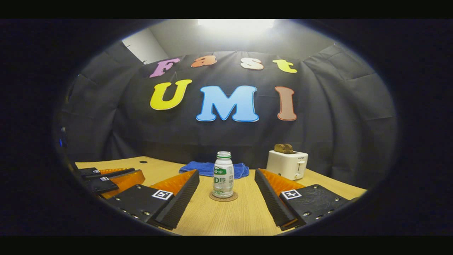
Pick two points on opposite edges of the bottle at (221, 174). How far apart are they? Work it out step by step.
Real size: about 5.7 cm
Edge pixels: (213, 174), (234, 174)
Apparent size = 234 - 213 = 21 px
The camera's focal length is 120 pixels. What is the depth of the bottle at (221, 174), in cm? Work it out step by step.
Distance from the camera = focal length * real size / apparent size = 120 * 5.7 / 21 = 32.6 cm
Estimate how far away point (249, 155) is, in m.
0.626
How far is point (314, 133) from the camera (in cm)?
55.6
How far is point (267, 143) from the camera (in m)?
0.609
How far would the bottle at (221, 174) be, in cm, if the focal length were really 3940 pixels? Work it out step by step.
Distance from the camera = focal length * real size / apparent size = 3940 * 5.7 / 21 = 1069.4 cm
